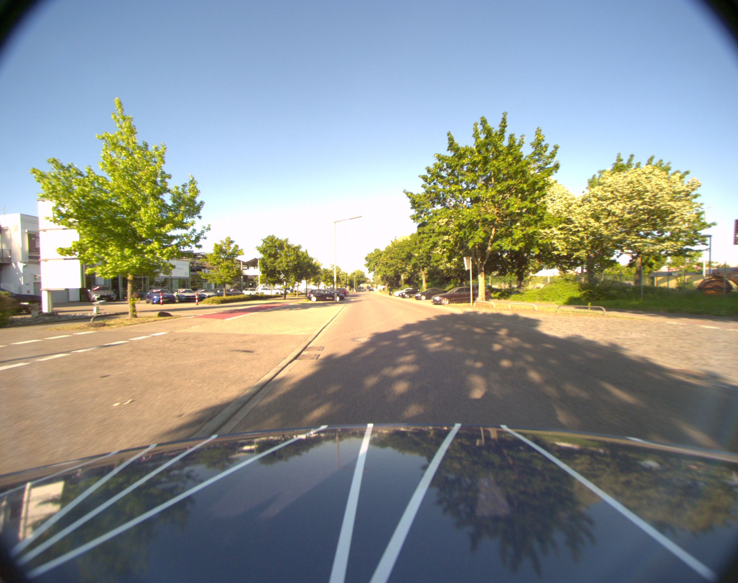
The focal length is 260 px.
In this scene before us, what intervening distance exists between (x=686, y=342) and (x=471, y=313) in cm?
941

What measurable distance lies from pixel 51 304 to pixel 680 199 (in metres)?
35.4

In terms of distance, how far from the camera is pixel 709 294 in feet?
47.9

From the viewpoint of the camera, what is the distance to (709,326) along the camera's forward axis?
8.71 m

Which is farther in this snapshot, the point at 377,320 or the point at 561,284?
the point at 561,284

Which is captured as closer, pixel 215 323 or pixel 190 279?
pixel 215 323

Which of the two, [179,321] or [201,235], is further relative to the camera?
[201,235]

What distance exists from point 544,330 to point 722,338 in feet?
13.4

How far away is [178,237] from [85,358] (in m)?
7.25

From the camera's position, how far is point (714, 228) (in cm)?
2232

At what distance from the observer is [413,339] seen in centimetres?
833

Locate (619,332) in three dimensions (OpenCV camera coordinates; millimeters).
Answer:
(8101, 1247, 8444)

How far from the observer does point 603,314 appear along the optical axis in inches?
516

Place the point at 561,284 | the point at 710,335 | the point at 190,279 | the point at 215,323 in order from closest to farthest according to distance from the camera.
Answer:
the point at 710,335 → the point at 215,323 → the point at 561,284 → the point at 190,279

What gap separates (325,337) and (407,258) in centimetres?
2811

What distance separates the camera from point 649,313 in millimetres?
11851

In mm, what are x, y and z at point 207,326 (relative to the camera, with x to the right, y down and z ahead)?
(-6794, 1344, 10806)

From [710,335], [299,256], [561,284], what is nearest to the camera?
[710,335]

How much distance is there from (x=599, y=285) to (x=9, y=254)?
54.3 metres

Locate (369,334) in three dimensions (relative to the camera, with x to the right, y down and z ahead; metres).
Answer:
(-0.05, 1.44, 9.18)

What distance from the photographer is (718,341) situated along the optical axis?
678 centimetres

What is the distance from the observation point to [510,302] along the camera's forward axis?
23237mm

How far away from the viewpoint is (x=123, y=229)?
414 inches
